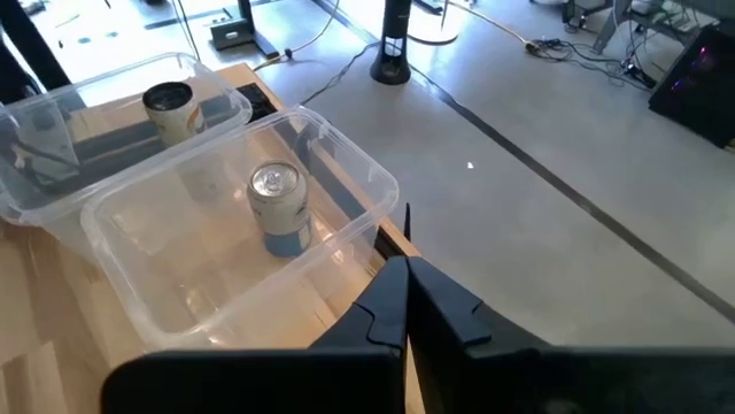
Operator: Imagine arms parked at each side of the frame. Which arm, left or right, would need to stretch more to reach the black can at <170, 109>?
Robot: right
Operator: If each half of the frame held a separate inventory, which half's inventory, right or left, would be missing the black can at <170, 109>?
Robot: right
